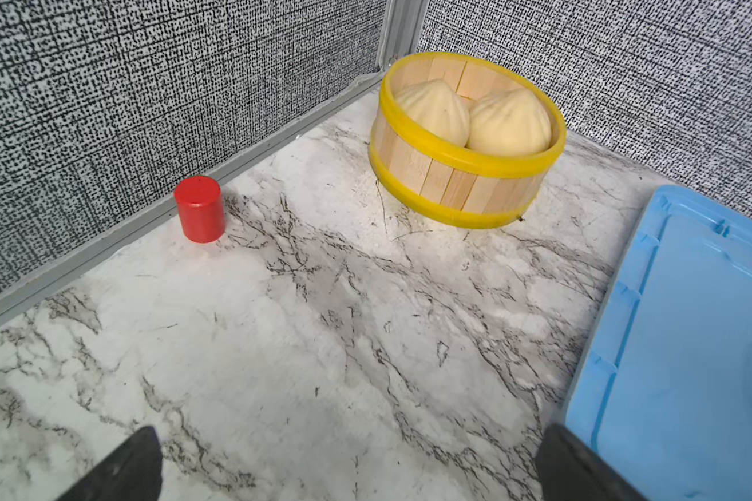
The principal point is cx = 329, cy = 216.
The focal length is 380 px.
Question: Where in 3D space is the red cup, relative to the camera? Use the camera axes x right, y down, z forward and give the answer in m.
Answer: (-0.098, -0.016, 0.253)

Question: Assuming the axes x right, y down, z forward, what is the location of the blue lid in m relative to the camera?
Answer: (0.243, 0.105, 0.248)

